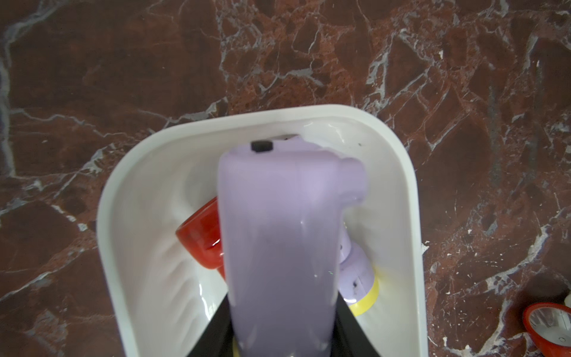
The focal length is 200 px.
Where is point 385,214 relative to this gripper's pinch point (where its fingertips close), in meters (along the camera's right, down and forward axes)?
(0.066, -0.027, 0.036)

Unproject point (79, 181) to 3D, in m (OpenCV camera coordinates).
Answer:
(-0.153, 0.003, 0.149)

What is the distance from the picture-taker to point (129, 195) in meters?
0.10

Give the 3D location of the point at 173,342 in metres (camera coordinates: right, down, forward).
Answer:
(-0.072, 0.101, 0.130)

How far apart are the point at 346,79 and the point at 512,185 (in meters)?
0.20

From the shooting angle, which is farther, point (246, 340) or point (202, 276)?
point (202, 276)

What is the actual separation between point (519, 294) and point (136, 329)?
347 mm

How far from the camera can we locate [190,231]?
118 millimetres

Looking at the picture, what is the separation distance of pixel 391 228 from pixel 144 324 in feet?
0.50

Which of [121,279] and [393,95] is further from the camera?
[393,95]

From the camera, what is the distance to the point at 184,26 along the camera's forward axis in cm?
14.8

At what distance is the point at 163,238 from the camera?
0.443 feet

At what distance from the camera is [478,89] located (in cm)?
18.4

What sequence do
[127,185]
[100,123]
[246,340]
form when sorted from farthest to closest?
[100,123] > [127,185] > [246,340]

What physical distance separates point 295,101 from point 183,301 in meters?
0.17

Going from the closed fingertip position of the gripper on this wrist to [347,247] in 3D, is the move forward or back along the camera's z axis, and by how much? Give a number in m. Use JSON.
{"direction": "forward", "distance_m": 0.043}

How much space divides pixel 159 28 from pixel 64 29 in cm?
6.2

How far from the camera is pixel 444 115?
0.18 metres

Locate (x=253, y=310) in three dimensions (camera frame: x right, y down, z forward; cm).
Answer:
(-0.8, 3.4, 5.5)

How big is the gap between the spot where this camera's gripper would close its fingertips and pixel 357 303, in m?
0.07

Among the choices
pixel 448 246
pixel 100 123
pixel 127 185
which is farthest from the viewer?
pixel 448 246

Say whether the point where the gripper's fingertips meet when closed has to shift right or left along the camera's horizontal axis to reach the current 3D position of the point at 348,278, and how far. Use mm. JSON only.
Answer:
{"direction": "right", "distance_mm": 43}

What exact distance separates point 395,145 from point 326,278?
0.268 feet

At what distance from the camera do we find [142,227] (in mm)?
116

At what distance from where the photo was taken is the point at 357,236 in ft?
0.56

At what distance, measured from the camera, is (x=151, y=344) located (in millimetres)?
110
